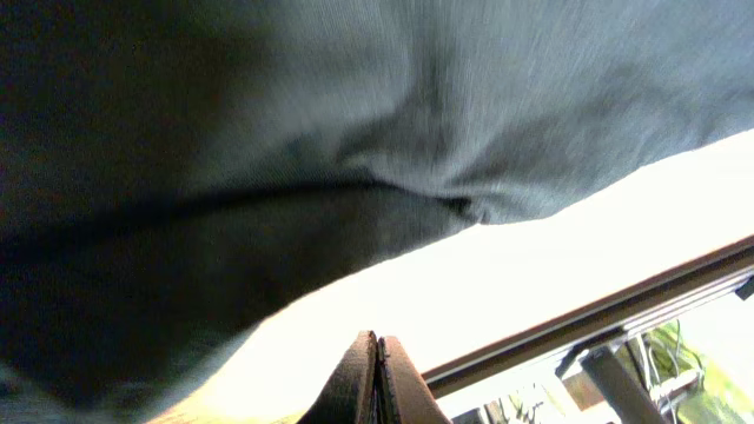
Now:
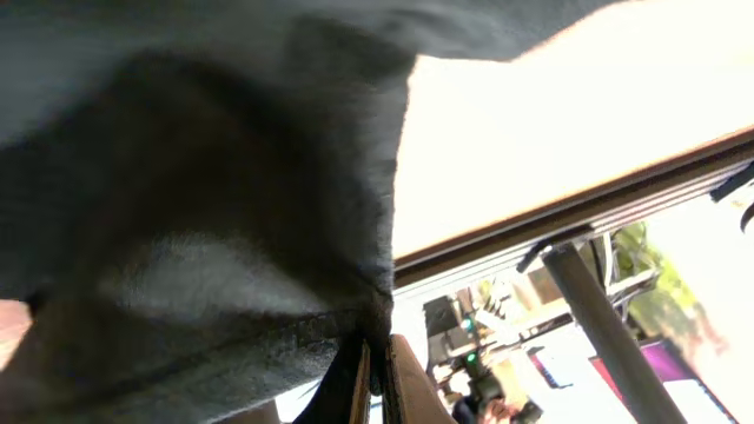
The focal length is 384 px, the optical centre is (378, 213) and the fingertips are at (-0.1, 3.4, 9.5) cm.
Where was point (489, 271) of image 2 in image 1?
[526, 377]
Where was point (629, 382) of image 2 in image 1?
out of view
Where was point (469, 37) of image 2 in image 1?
[520, 208]
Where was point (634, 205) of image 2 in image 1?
[663, 307]
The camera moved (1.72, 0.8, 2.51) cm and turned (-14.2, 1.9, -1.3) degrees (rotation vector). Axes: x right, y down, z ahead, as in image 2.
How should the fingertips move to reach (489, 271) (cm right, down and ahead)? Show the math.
Match in image 1: (526, 377)
Lens distortion: small, but the shift is too small to rely on once the turn is undone
Estimated depth ~ 27.4 cm
Right of the camera = (x - centre x) * depth / focal length = (489 - 378) * 27.4 / 384 = 7.9 cm
Down from the camera = (y - centre y) * depth / focal length = (271 - 213) * 27.4 / 384 = 4.1 cm
From the fingertips = (right, down, depth) - fingertips = (7.9, 4.1, 27.4) - (-0.1, 3.4, 9.5) = (8.0, 0.7, 17.9) cm
Between the fingers? no
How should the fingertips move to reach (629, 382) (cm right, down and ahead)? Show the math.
Match in image 1: out of view, so can't triangulate
Estimated depth ~ 22.8 cm
Right of the camera ~ 15.1 cm
Down from the camera ~ 10.2 cm
From the fingertips = (right, down, depth) - fingertips = (15.1, 10.2, 22.8) - (-0.1, 3.4, 9.5) = (15.2, 6.8, 13.3) cm
Between the fingers? no
